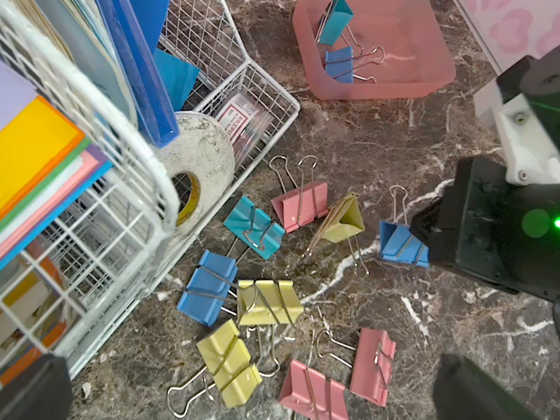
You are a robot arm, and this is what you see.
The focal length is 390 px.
How long is it, the pink clip at (324, 409)?
[A] 5.5 cm
[B] 0.8 cm
[C] 2.9 cm
[D] 1.5 cm
A
